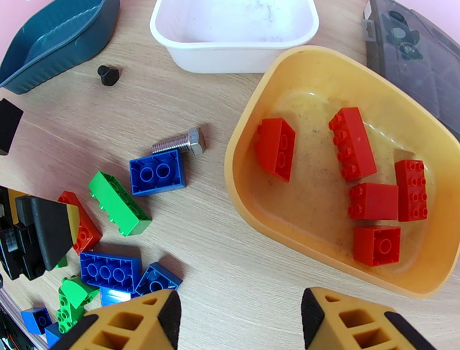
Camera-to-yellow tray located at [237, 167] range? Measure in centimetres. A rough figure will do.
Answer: 17 cm
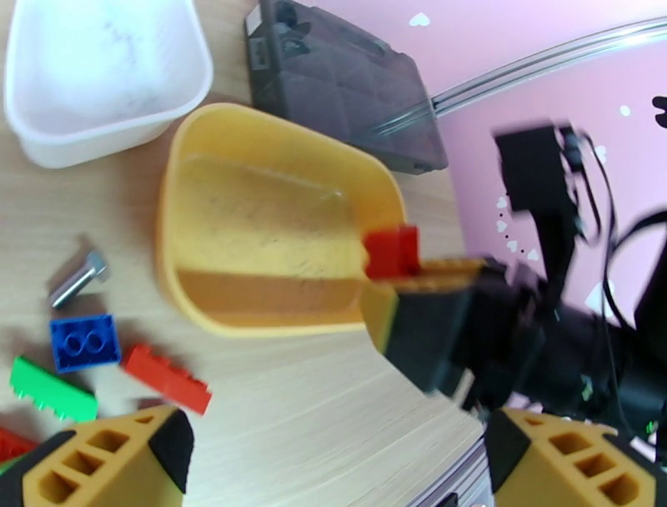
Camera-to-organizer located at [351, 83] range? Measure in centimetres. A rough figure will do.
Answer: 35 cm
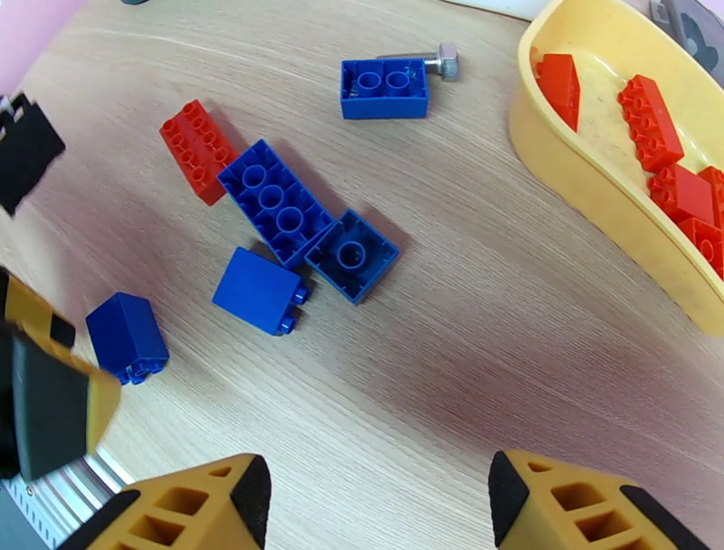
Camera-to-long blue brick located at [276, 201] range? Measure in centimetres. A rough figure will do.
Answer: 19 cm
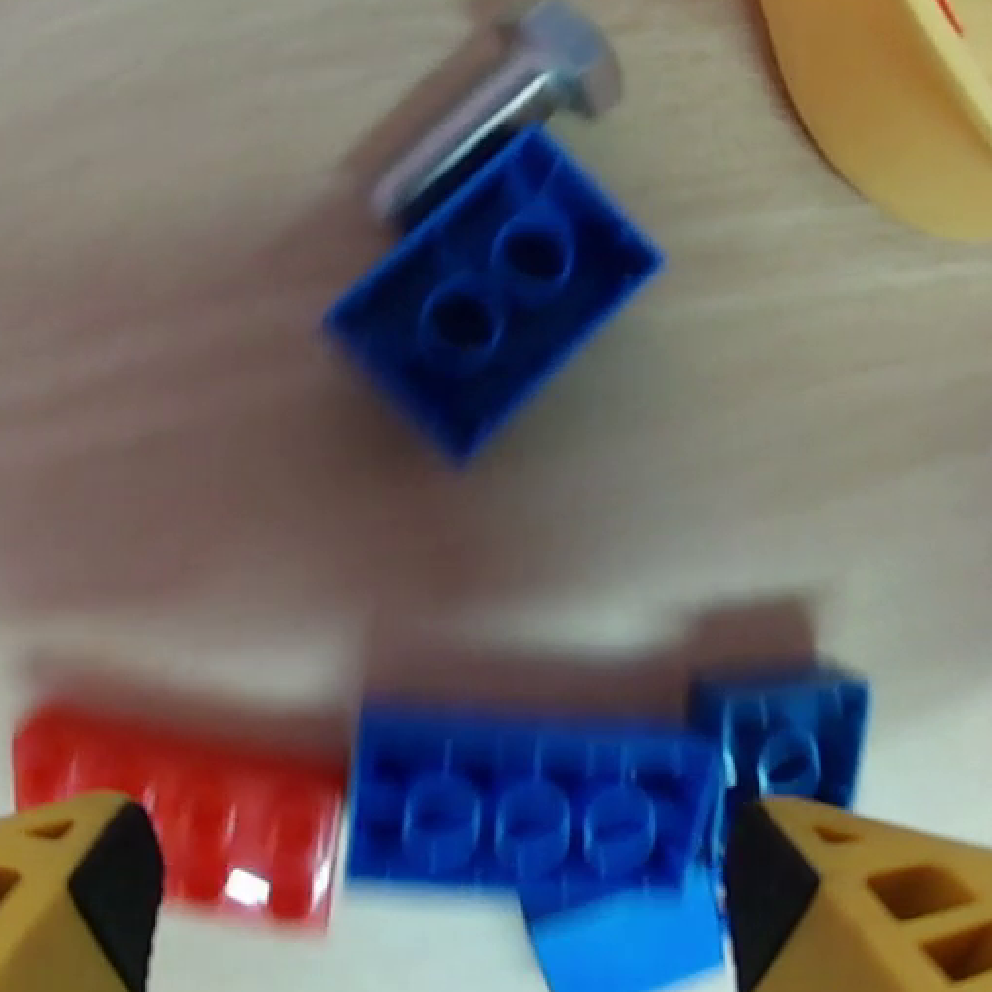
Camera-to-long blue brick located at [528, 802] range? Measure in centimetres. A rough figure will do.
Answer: 13 cm
